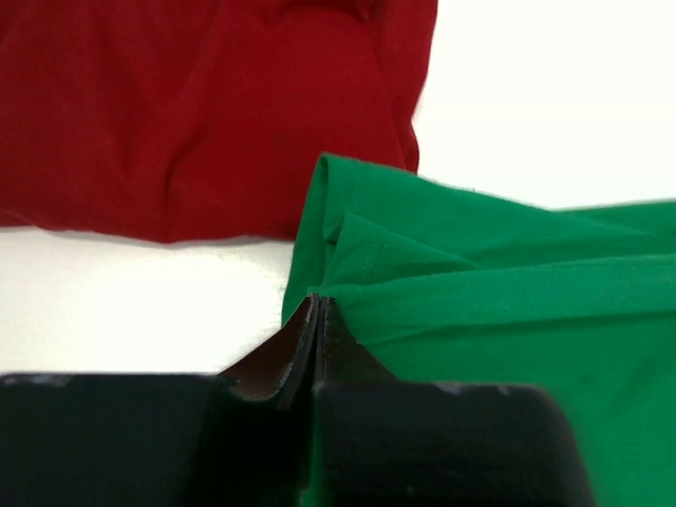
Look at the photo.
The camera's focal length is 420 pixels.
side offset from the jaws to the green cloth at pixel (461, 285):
right by 2.7 inches
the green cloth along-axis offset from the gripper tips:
1.7 inches
